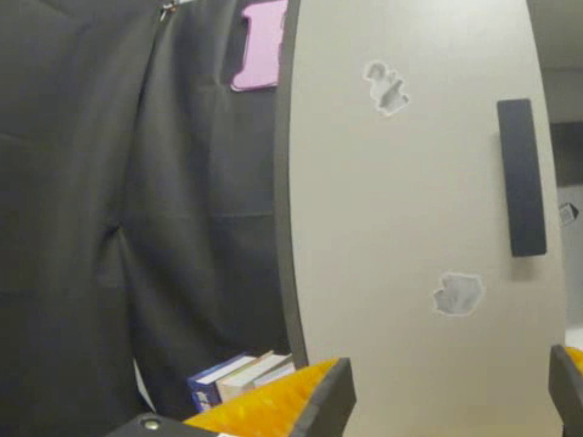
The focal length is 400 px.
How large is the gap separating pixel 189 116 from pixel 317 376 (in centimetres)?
106.0

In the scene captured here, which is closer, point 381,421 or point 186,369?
point 381,421

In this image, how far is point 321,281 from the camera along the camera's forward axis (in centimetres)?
38.4

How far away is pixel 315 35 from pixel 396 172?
20.4 centimetres

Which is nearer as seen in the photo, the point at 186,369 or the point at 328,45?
the point at 328,45

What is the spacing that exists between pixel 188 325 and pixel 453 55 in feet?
3.278

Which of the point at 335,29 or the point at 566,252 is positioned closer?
the point at 335,29

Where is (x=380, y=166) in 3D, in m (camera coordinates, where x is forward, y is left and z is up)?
(0.358, -0.083, 0.056)

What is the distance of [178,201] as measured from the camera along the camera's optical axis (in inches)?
41.68

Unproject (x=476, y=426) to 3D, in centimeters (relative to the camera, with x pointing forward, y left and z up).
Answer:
(31.7, -15.9, -25.2)

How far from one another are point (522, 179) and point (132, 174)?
1092mm

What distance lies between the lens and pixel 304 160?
0.394 m

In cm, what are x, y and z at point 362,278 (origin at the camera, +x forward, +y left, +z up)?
(36.6, -6.5, -6.5)

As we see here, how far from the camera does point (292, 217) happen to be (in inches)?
15.69

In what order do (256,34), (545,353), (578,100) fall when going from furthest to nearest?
1. (256,34)
2. (578,100)
3. (545,353)

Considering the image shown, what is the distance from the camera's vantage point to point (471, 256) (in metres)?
0.318

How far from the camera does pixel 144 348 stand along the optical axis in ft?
3.492

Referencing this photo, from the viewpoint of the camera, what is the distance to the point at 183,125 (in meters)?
1.081

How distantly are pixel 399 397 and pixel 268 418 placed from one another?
29.6cm

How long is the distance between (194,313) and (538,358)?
90.8cm

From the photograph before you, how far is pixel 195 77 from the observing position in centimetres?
109.6

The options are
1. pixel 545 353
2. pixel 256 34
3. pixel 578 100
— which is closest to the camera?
pixel 545 353

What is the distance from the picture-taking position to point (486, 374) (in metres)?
0.313
